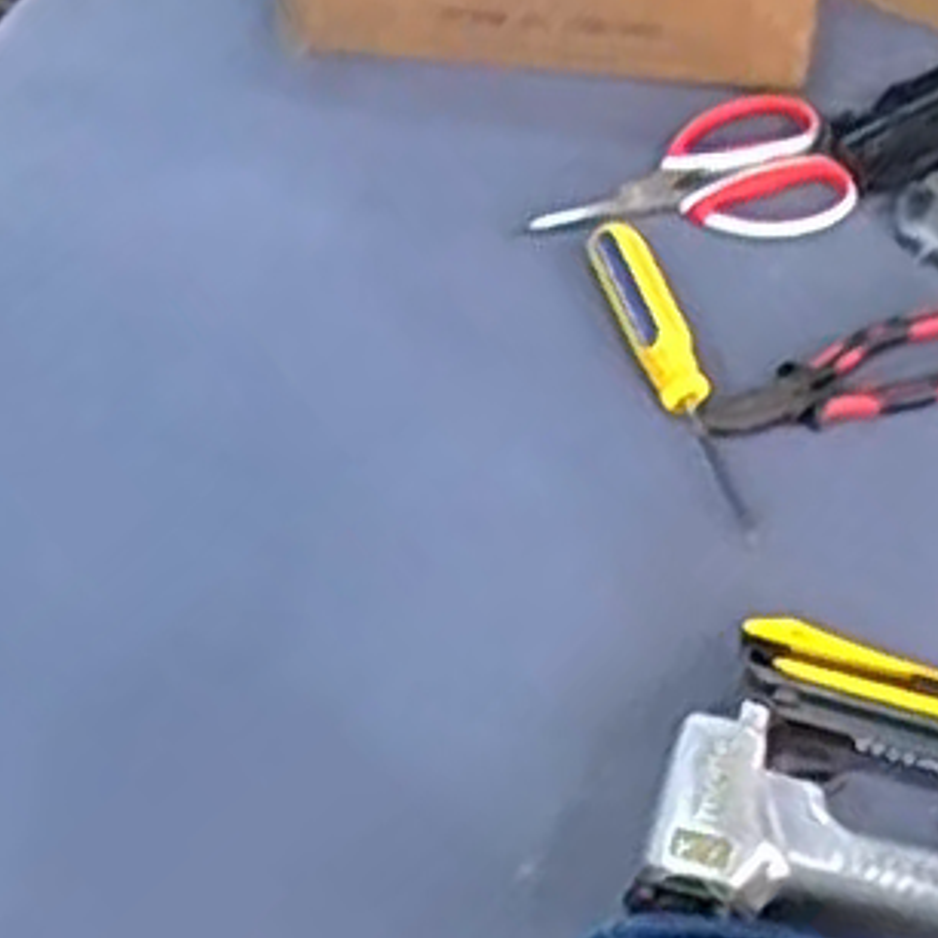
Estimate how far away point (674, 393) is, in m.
0.860
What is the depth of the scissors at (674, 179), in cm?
94.9
